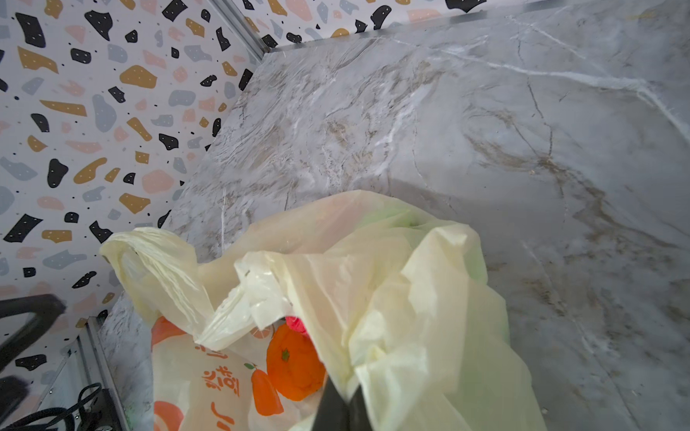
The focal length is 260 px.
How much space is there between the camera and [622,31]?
0.260 meters

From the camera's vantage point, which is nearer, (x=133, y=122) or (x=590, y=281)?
(x=590, y=281)

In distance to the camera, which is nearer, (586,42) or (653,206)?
(653,206)

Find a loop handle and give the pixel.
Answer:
(158, 269)

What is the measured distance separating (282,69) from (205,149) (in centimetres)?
28.1

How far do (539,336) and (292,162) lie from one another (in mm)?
379

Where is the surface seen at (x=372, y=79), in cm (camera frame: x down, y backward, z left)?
(-20.3, -42.1, -4.5)

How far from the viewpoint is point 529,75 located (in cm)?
29.1

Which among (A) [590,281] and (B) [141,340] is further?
(B) [141,340]

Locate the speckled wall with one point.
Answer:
(62, 108)

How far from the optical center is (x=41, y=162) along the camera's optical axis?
1.587 ft

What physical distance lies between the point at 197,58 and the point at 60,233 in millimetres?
446

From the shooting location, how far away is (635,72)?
239 millimetres

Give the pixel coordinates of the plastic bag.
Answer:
(424, 309)

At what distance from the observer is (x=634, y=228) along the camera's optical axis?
0.198 m

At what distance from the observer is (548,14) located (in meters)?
0.310

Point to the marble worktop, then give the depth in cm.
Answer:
(544, 128), 26.0 cm

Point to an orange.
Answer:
(292,363)

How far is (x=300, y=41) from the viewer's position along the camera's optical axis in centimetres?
62.1

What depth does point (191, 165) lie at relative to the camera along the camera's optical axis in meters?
0.665

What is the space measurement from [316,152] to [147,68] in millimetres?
443

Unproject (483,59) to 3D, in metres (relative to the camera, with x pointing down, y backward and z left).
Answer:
(-0.184, -0.330, -0.176)
